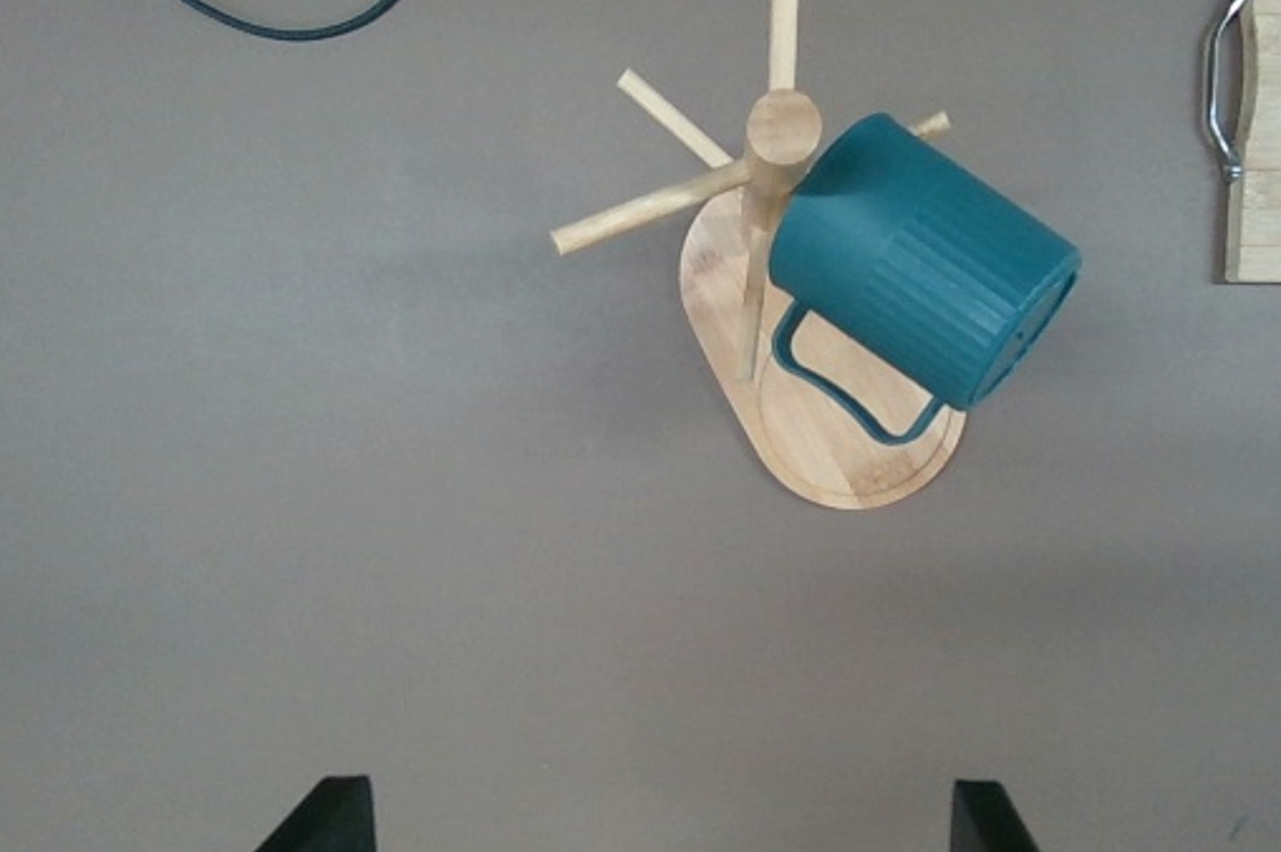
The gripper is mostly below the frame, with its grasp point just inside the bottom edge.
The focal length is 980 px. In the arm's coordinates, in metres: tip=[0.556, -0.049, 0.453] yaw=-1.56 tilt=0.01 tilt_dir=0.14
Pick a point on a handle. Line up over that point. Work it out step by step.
Handle: at (780, 346)
Where the gripper would land: (710, 512)
Error right in the picture ≈ 0.035 m
Error up in the picture ≈ 0.094 m
Picture right, in the arm's axes = (cos(yaw), sin(yaw)) = (cos(-1.56), sin(-1.56)) = (0.011, -1.000)
Picture up, in the arm's axes = (-sin(yaw), cos(yaw)) = (1.000, 0.011)
Move = error right × picture right + error up × picture up = 0.035 × (0.011, -1.000) + 0.094 × (1.000, 0.011) = (0.094, -0.034) m
New position = tip + move = (0.556, -0.049) + (0.094, -0.034) = (0.650, -0.083) m
Length of the move = √(0.094² + (-0.034)²) = 0.100 m
Lined up before moving (within 0.02 m)? 0.100 ≥ 0.02, so no
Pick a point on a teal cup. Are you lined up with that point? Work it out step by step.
Teal cup: at (898, 245)
Where the gripper would land: (710, 512)
Error right in the picture ≈ 0.076 m
Error up in the picture ≈ 0.127 m
Picture right, in the arm's axes = (cos(yaw), sin(yaw)) = (cos(-1.56), sin(-1.56)) = (0.011, -1.000)
Picture up, in the arm's axes = (-sin(yaw), cos(yaw)) = (1.000, 0.011)
Move = error right × picture right + error up × picture up = 0.076 × (0.011, -1.000) + 0.127 × (1.000, 0.011) = (0.128, -0.075) m
New position = tip + move = (0.556, -0.049) + (0.128, -0.075) = (0.684, -0.124) m
Length of the move = √(0.128² + (-0.075)²) = 0.148 m
Lined up (within 0.02 m)? 0.148 ≥ 0.02, so no
